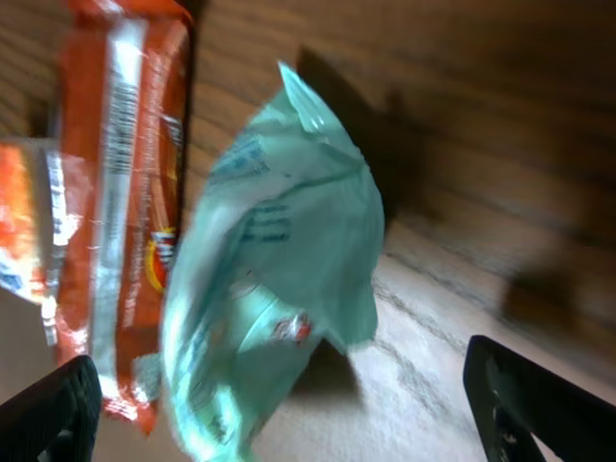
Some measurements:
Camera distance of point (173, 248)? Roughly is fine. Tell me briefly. 6 in or so.
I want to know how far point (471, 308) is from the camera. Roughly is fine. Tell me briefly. 4 in, roughly.
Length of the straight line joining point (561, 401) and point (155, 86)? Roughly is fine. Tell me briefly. ~5 in
